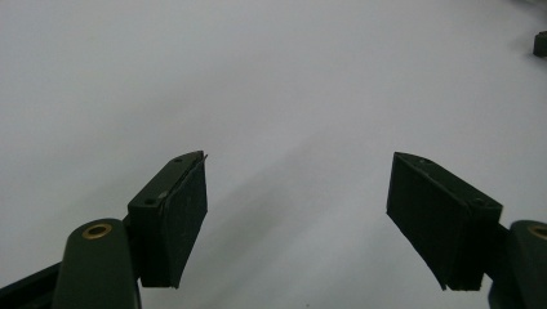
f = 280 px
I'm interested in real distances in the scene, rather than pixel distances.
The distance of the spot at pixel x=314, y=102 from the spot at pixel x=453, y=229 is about 130 mm.
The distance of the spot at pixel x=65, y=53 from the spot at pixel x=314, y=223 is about 188 mm.
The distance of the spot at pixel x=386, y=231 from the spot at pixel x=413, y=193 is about 76 mm.
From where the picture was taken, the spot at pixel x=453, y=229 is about 71 mm away.
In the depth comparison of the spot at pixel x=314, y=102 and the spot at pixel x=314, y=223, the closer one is the spot at pixel x=314, y=223.
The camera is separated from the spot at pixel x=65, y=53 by 178 mm.
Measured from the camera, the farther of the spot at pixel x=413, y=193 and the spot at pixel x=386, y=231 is the spot at pixel x=386, y=231.
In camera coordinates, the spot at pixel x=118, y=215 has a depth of 140 mm.
